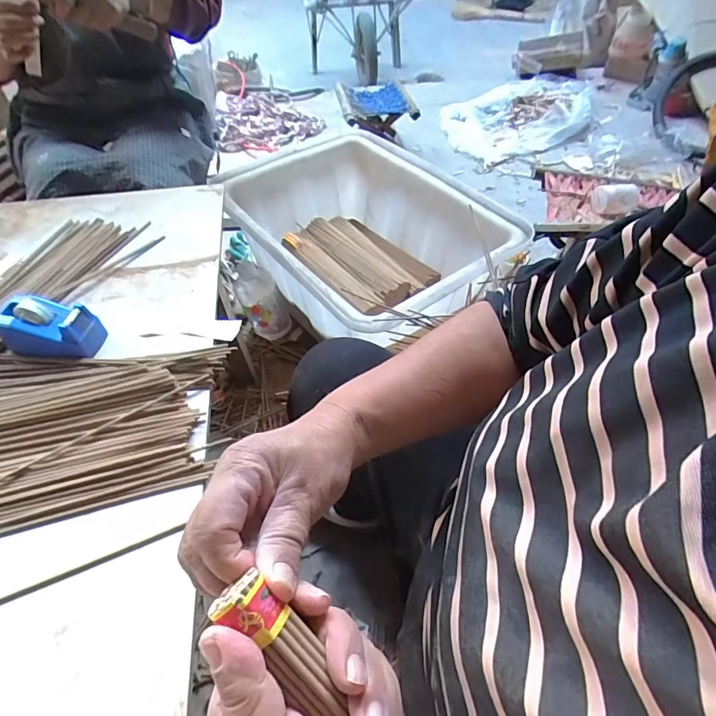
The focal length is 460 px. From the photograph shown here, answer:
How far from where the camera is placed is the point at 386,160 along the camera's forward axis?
1.063m

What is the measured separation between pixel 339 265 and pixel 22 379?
62.4 cm

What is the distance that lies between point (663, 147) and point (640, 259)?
1.733 metres

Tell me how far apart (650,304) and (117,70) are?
3.424ft

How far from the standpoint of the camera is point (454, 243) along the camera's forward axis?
1057mm

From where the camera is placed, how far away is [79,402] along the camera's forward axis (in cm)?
47.9

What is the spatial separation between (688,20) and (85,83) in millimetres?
2104

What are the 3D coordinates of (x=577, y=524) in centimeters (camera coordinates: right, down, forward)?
(9.4, 7.2, 19.6)

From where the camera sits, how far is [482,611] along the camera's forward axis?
0.205 metres

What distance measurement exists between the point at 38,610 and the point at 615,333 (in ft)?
1.491

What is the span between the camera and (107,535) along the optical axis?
399mm

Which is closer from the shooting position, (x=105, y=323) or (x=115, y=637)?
(x=115, y=637)

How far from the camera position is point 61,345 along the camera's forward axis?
0.503 m

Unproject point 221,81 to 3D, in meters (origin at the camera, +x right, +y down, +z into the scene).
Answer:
(-0.600, -1.218, 2.004)

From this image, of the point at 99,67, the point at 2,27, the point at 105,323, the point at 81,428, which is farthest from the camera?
the point at 99,67

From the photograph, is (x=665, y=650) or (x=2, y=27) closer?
(x=665, y=650)

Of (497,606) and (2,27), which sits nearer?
(497,606)

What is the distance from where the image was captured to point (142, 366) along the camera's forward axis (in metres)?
0.497

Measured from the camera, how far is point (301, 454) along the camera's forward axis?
0.779ft

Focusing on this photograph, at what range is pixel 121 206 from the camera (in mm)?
712

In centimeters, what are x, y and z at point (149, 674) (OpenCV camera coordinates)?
(-15.2, 23.1, 33.3)

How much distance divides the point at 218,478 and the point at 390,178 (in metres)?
0.998

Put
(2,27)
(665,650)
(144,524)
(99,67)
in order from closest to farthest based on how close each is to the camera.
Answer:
(665,650) → (144,524) → (2,27) → (99,67)
